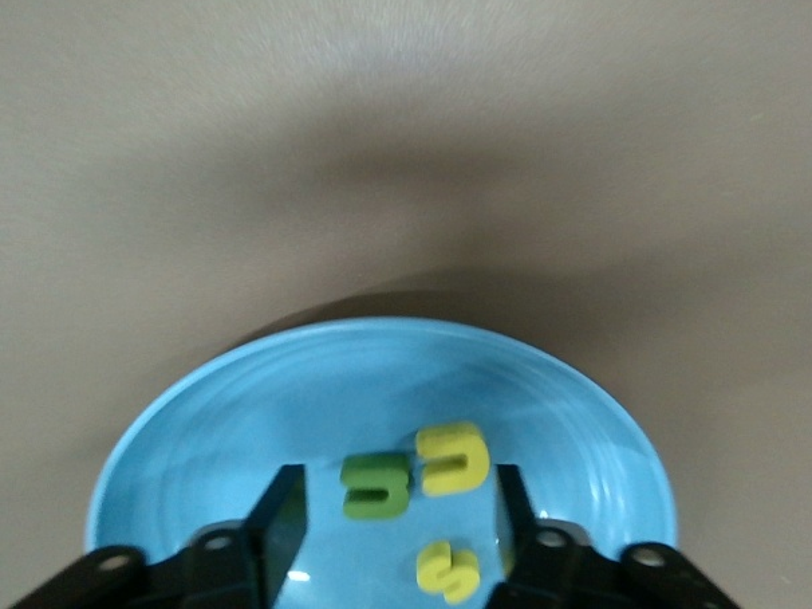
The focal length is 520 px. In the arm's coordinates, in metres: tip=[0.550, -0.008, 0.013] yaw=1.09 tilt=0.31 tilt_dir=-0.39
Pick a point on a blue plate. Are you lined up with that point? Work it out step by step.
Blue plate: pixel (311, 395)
Where the gripper would land: (401, 461)
Offset right in the picture ~ -0.028 m
Offset up in the picture ~ 0.026 m
Picture right, in the arm's axes = (cos(yaw), sin(yaw)) = (cos(1.09), sin(1.09)) = (0.462, 0.887)
Picture up, in the arm's axes = (-sin(yaw), cos(yaw)) = (-0.887, 0.462)
Move = offset right * picture right + offset up * picture up = -0.028 * (0.462, 0.887) + 0.026 * (-0.887, 0.462) = (-0.036, -0.013) m
Goal = tip + move = (0.550, -0.008) + (-0.036, -0.013) = (0.514, -0.021) m
Distance to move = sqrt((-0.036)**2 + (-0.013)**2) = 0.038 m
Lined up (within 0.02 m)? 0.038 >= 0.02, so no
